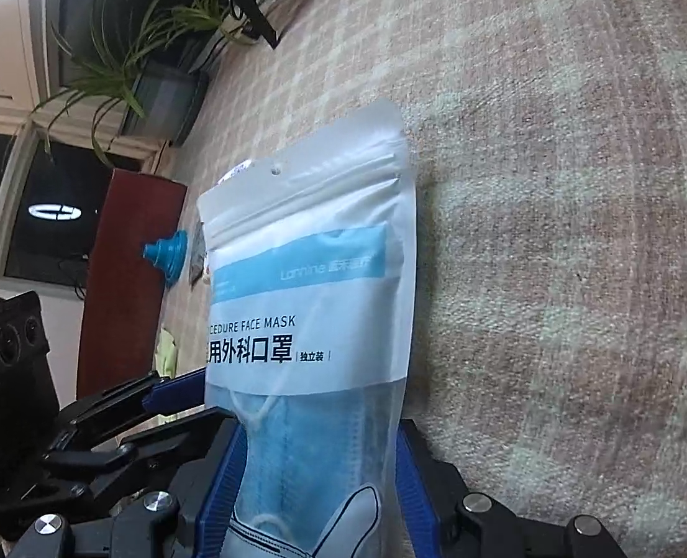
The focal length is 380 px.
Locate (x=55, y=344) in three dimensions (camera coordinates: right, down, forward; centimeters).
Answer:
(-66.4, 13.1, 69.4)

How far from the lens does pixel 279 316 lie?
0.465ft

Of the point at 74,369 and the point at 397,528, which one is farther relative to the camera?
the point at 74,369

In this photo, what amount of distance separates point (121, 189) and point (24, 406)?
0.345m

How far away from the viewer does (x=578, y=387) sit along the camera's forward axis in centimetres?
8.1

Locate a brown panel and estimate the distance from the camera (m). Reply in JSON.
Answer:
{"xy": [122, 284], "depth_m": 0.429}

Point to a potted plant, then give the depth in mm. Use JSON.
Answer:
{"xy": [166, 84], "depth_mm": 508}

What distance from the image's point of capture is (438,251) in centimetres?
12.9

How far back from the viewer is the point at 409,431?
106 mm

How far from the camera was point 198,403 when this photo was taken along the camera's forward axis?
188mm

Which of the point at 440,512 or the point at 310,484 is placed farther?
the point at 310,484

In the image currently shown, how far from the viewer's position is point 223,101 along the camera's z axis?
432 mm

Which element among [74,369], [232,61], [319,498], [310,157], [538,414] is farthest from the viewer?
[74,369]

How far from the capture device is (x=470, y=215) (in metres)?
0.119

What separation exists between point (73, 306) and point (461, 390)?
0.904 meters

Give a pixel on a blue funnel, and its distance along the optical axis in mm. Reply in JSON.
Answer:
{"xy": [168, 258], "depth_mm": 404}

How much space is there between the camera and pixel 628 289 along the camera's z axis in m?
0.076

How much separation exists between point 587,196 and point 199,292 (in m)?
0.315

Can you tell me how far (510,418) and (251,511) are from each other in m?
0.103

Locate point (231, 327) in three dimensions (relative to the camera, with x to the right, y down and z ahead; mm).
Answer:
(-48, 20, 158)
